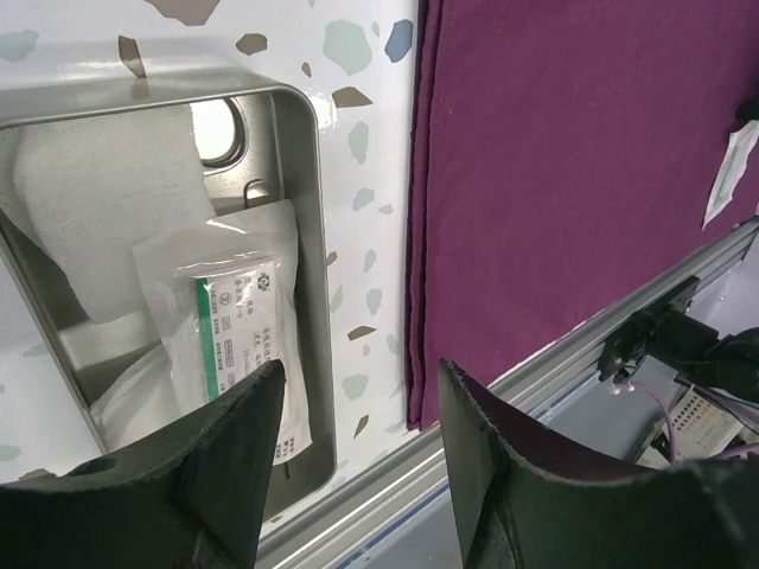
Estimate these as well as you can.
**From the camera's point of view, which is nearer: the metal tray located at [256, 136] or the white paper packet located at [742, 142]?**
metal tray

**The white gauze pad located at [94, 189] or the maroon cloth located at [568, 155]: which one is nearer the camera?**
white gauze pad

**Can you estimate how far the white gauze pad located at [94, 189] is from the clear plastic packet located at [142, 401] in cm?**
8

